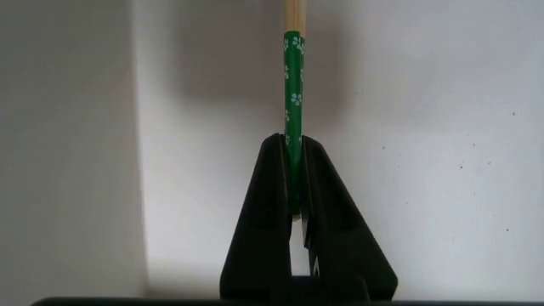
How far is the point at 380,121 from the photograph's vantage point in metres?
0.158

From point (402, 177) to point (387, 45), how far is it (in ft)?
0.254

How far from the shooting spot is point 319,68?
15.0cm

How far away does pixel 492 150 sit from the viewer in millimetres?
161

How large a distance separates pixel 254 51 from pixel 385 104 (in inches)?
3.06

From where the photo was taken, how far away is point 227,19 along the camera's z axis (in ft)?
0.471

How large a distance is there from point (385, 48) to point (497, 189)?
0.112 meters

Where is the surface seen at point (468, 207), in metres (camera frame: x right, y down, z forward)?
(0.125, 0.035, 0.173)

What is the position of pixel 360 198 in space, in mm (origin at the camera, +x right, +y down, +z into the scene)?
(57, 29, 174)

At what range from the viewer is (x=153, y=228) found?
19.6 cm

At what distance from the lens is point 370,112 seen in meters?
0.157

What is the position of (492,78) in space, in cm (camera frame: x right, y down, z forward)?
(11.9, -4.0, 14.8)

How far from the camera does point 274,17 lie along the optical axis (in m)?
0.142

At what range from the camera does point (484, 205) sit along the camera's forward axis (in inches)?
6.78

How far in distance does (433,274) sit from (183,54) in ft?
0.709

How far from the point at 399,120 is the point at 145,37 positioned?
0.148m

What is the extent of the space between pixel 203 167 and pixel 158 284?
111 mm

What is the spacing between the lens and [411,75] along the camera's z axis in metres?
0.149
